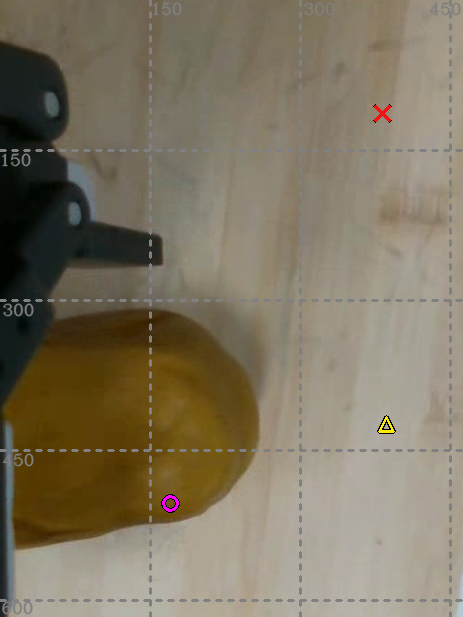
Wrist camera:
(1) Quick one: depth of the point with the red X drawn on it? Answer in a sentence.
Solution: In this image, the depth of the point with the red X drawn on it is roughly 23.7 centimetres.
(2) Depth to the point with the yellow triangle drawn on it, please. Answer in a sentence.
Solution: The point with the yellow triangle drawn on it sits 24.9 centimetres from the camera.
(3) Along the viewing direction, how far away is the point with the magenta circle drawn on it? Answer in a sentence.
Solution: The point with the magenta circle drawn on it is at a depth of 19.3 centimetres.
